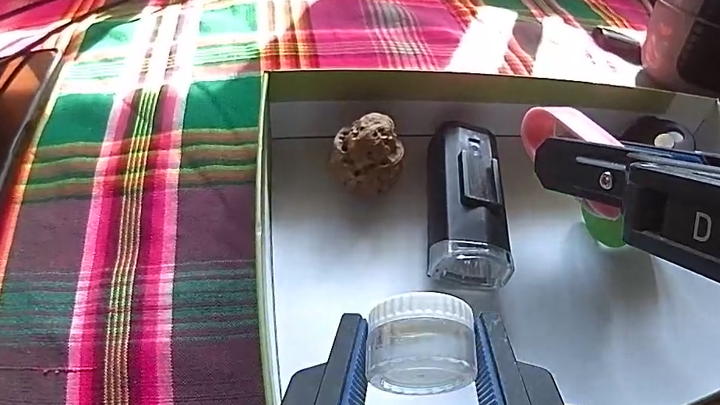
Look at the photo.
gripper aperture needed for the brown nut-like ball at (365, 159)? Answer in a sentence.
My estimate is 2.7 cm.
Looking at this photo, what's the depth of the brown nut-like ball at (365, 159)? Tell me briefly.
Around 16.6 cm.
From this vantage point, how far off is the plaid cloth at (114, 331)? Tell me briefly.
Estimated at 13.0 cm.
